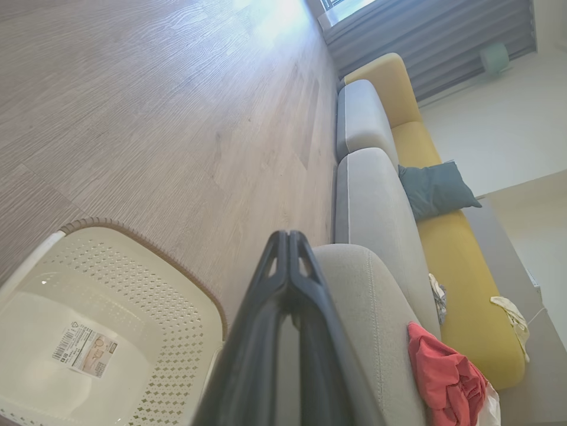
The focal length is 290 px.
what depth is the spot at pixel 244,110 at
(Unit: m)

The camera's distance to the spot at pixel 244,110 comes out to 1.08 meters.

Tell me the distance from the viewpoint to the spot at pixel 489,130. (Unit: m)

The camera sees the spot at pixel 489,130 at a depth of 2.57 meters.

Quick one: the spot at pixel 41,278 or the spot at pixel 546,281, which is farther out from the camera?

As for the spot at pixel 546,281 and the spot at pixel 41,278, the farther away is the spot at pixel 546,281.

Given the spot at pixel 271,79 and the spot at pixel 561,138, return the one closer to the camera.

Measured from the camera, the closer of the spot at pixel 271,79 and the spot at pixel 561,138 is the spot at pixel 271,79.

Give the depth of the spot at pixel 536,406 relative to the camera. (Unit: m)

The camera is separated from the spot at pixel 536,406 by 1.20 meters.

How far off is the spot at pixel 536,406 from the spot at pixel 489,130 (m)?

The spot at pixel 536,406 lies at a distance from the spot at pixel 489,130 of about 2.27 meters.

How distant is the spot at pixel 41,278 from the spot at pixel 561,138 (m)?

A straight line from the spot at pixel 561,138 to the spot at pixel 41,278 would be 3.11 meters long.

